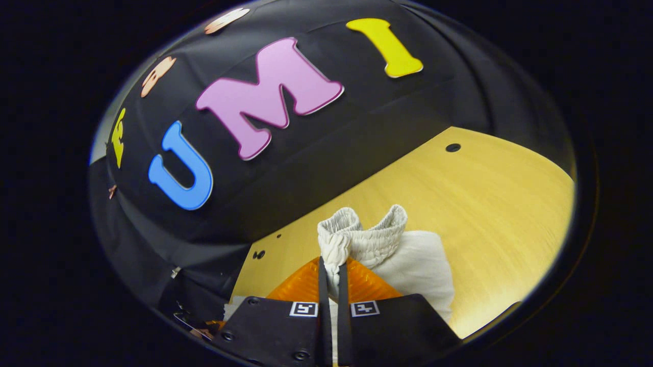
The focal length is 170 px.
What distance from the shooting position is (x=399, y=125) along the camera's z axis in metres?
0.490

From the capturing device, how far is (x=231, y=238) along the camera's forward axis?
649mm

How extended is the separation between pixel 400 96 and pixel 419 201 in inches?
14.96

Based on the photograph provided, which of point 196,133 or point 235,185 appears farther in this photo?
point 235,185

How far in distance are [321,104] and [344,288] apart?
0.474m

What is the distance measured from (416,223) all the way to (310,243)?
341mm

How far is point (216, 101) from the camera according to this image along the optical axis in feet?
1.087

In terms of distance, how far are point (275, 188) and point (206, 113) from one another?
1.254 feet

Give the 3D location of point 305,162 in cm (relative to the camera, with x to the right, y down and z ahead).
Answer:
(-7.2, -9.1, 52.2)

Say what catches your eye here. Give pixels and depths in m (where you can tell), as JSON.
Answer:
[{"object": "gathered elastic waist", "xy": [365, 237], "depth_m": 0.128}, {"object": "table", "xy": [490, 204]}]

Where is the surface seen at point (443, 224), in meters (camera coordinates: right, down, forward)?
(0.239, 0.087, 0.269)

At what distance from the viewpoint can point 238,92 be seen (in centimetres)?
33.4

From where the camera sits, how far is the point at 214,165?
0.450 meters

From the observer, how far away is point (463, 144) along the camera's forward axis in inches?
15.41

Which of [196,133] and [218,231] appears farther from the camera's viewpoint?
[218,231]

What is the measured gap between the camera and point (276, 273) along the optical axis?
47.7cm

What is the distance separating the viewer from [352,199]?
57.7cm
